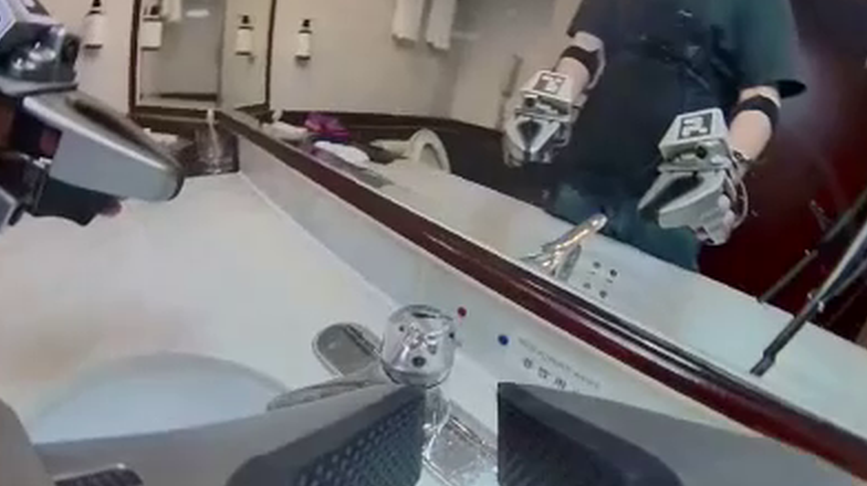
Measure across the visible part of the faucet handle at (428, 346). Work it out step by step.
Actual size ≈ 5.1 cm
Endpoints: (384, 338), (454, 352)
Size in the image = √((454 - 384)² + (352 - 338)²) = 71 px
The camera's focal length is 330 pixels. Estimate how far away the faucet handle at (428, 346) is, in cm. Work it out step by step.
Depth = focal length × actual size / size in the image = 330 × 5.1 / 71 = 23.7 cm
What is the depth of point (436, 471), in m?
0.222
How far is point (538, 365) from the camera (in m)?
0.289
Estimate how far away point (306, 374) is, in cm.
28.5
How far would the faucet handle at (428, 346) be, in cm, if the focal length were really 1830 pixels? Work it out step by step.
Depth = focal length × actual size / size in the image = 1830 × 5.1 / 71 = 131.5 cm
